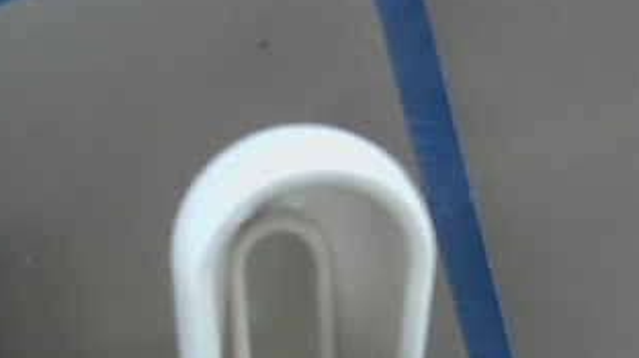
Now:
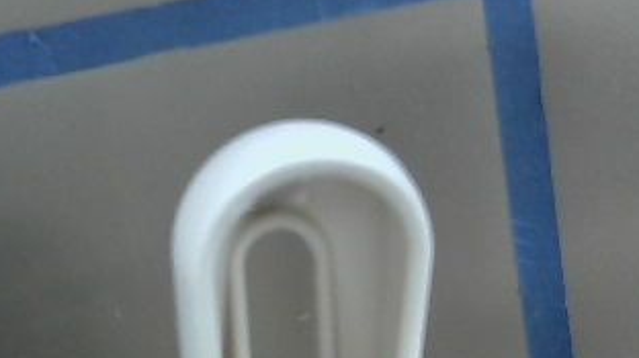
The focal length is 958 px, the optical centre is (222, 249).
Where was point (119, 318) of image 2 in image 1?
[30, 265]
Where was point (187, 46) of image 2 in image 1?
out of view
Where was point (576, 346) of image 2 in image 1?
[487, 238]
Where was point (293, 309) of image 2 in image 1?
hidden
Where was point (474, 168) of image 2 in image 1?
[362, 73]
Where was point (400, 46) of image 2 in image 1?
out of view
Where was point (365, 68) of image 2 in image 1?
out of view
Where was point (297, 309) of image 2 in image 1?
hidden
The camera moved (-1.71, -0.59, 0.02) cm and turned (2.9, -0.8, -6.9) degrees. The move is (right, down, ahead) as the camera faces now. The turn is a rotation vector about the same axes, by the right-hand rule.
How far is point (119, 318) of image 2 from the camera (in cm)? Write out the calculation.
In image 1: (30, 265)
Lens distortion: small
With the camera's turn undone = (30, 265) rotated by (-2.9, 0.8, 6.9) degrees = (40, 291)
Shift in x = 40 − 119 = -79 px
Pixels from centre = 40 − 222 = -182 px
Depth = (focal length × move right − pixels from centre × move ahead) ÷ shift = (958 × (-1.71) − (-182) × 0.02) ÷ (-79) = (-1638.18 − (-3.64)) ÷ (-79) = -1634.54 ÷ (-79) = 20.7 cm
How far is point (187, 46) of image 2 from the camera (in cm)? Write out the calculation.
In image 1: out of view, so can't triangulate
Depth ≈ 19.1 cm
